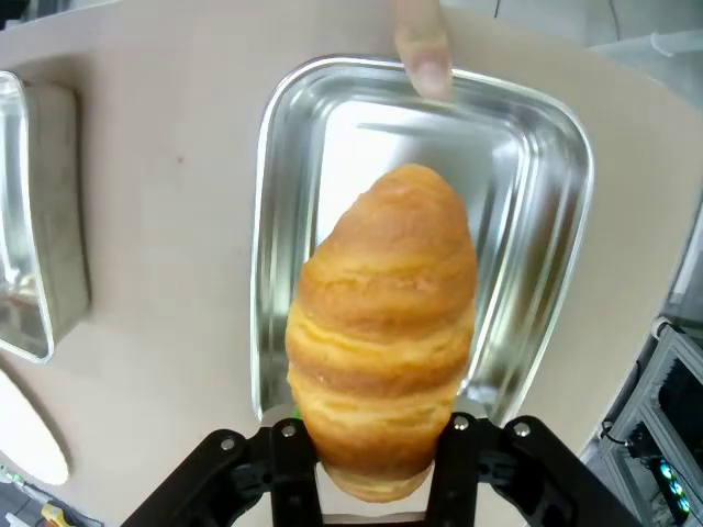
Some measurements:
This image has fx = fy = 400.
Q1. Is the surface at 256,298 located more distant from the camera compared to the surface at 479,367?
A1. no

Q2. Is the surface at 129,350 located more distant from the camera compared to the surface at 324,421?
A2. yes

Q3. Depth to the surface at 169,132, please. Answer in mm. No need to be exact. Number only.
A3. 191

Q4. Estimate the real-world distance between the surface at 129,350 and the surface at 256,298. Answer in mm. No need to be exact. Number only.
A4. 162

